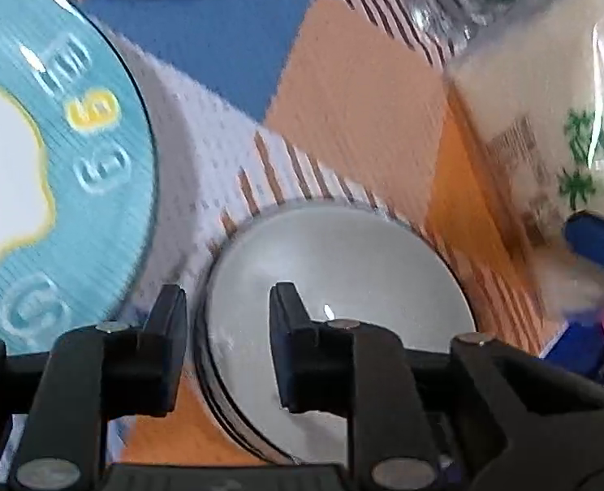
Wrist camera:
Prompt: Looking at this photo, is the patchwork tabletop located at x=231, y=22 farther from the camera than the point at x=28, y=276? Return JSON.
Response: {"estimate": true}

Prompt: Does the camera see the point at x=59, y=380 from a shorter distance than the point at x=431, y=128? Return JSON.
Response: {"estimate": true}

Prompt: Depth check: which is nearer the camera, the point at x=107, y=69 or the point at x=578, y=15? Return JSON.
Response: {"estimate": "point at x=107, y=69"}

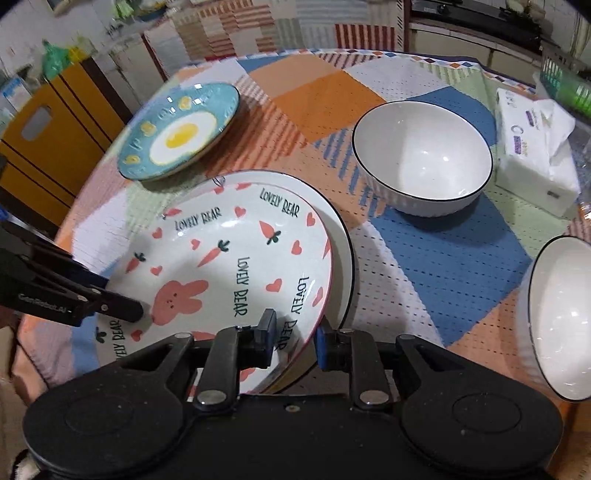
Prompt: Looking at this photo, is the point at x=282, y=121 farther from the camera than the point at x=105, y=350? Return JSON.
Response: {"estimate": true}

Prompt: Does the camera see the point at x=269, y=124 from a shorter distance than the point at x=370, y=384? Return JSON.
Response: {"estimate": false}

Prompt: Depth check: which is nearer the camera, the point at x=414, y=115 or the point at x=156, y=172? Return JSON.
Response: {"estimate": "point at x=414, y=115"}

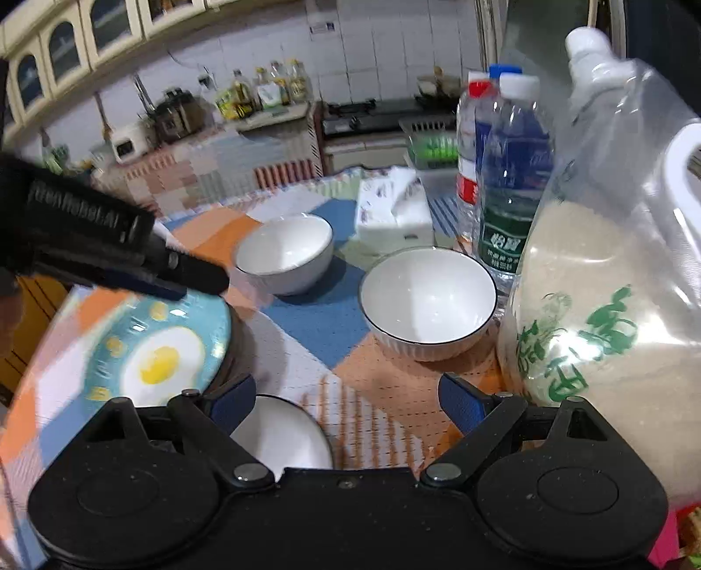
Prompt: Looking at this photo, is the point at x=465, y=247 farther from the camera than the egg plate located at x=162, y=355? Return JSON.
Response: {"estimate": true}

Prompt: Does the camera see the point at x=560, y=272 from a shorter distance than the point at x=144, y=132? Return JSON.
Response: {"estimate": true}

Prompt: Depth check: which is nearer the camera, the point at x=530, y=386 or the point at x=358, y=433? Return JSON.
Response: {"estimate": "point at x=530, y=386"}

